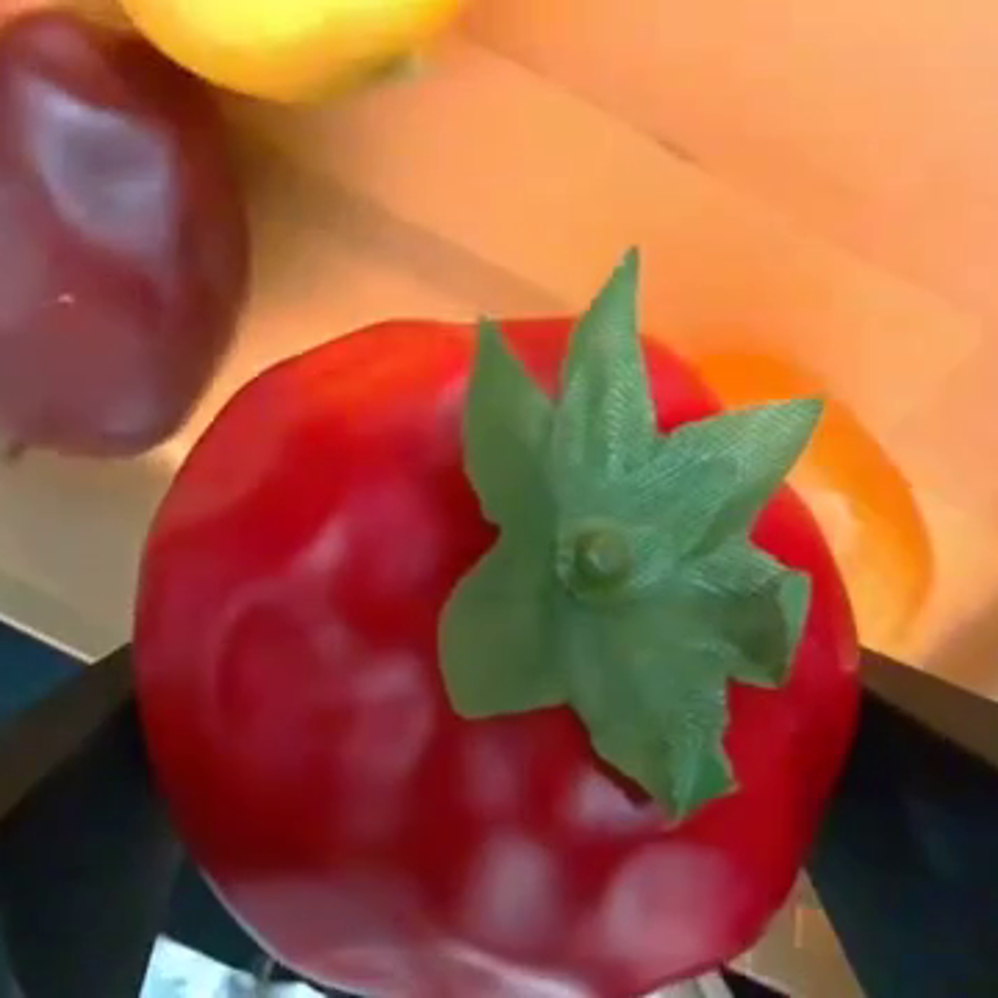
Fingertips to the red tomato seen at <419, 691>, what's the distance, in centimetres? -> 4.3 cm
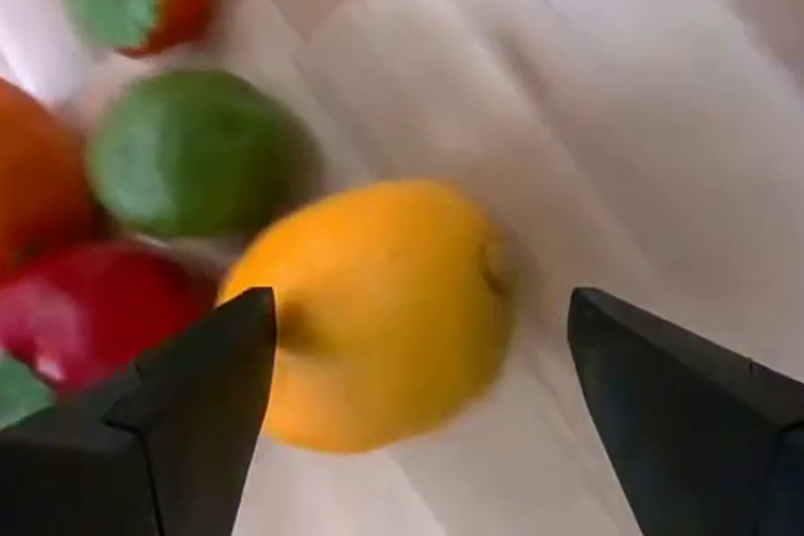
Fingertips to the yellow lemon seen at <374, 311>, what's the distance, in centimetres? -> 1.1 cm
